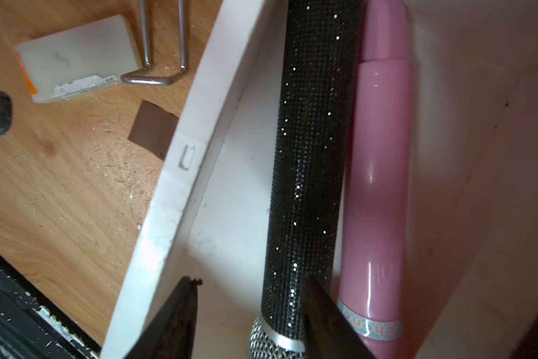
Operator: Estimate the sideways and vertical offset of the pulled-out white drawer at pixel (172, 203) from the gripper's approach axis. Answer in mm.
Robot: left 31 mm / up 29 mm
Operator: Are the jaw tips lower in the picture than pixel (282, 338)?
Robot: no
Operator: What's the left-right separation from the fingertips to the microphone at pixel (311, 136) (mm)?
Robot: right 34 mm
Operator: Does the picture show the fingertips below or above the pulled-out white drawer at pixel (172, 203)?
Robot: below
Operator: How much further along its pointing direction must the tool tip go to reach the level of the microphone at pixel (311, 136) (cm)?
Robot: 5.8 cm
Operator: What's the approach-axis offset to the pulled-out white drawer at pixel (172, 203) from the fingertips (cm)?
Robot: 1.4 cm
